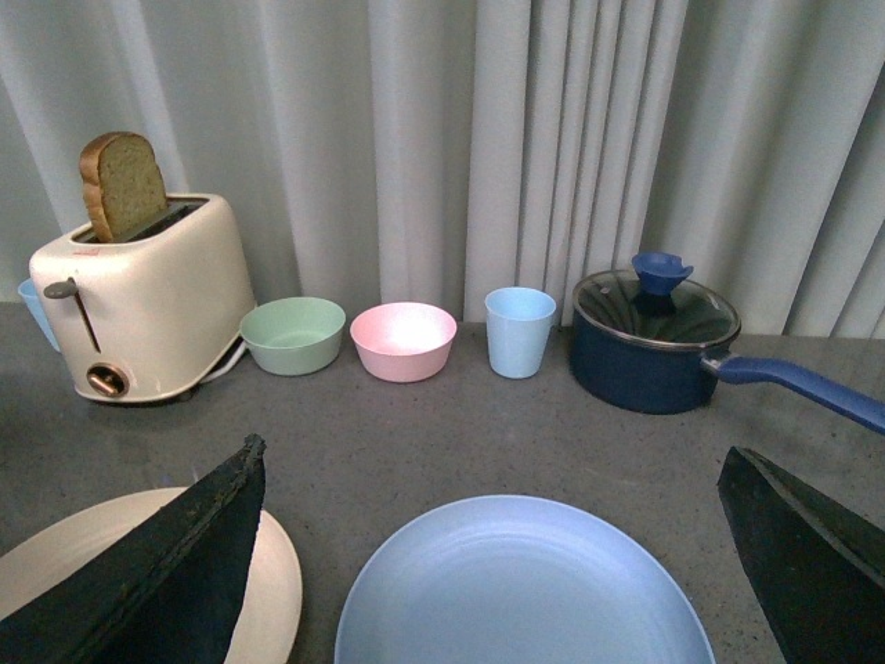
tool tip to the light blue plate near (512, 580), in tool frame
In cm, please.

right 4.0, down 27.0, forward 17.2

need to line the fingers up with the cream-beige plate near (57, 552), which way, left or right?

left

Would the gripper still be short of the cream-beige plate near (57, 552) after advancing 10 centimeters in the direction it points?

yes

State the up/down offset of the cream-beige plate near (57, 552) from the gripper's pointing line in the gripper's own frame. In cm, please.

down 25.2

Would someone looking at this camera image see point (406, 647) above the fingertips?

no

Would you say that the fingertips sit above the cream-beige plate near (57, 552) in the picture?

yes

